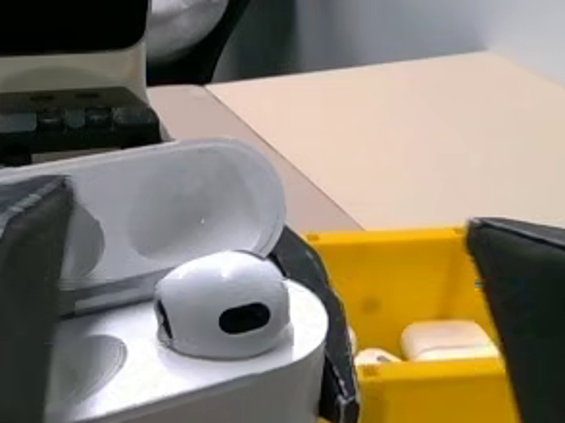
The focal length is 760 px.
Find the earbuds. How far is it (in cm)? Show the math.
Position in the image: (220, 308)
Endpoints: (156, 305), (289, 305)
Span in pixels = 289 - 156 = 133 px
Actual span ≈ 1.8 cm
Distance = focal length × actual span / span in pixels = 760 × 1.8 / 133 = 10.3 cm
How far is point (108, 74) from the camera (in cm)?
18.4
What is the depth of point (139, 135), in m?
0.17
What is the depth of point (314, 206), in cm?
60.1
